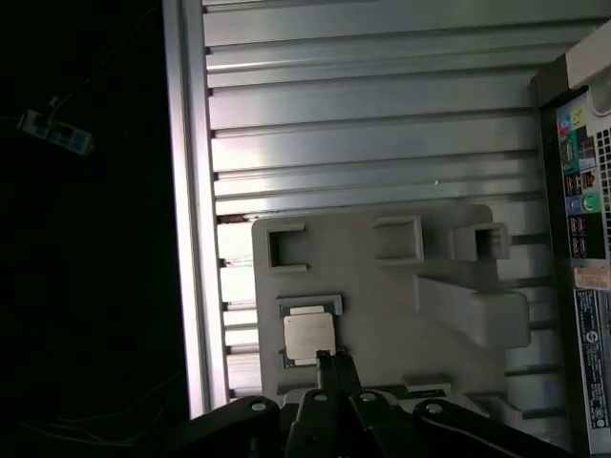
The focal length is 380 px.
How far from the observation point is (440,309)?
0.275 metres

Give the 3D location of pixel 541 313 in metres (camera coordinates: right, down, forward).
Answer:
(0.218, 0.071, 0.342)

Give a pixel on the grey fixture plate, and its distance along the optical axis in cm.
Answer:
(364,276), 33.9 cm

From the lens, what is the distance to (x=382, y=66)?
1.149 ft

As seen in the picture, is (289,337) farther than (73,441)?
No

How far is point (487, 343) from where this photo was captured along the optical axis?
20.1 cm

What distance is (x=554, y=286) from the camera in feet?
1.082

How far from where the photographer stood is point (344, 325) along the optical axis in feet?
1.110

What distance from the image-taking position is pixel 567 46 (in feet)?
1.140

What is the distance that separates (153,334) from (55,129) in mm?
708

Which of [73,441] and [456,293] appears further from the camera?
[73,441]

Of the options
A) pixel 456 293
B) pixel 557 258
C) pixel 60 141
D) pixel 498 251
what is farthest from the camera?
pixel 60 141

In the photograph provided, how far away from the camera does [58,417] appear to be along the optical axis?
3.859 ft

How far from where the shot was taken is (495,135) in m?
0.347

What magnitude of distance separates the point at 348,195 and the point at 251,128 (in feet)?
0.360

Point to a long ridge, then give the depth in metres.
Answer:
[474,313], 0.205 metres

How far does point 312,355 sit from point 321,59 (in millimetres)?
269

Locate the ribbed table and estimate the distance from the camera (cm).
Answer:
(381, 124), 34.9 cm

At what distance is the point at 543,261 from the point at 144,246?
3.571 feet

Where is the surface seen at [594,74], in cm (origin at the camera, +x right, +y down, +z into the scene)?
(20.9, -11.6, 27.0)

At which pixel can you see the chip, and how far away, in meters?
(308, 334), 0.325 meters
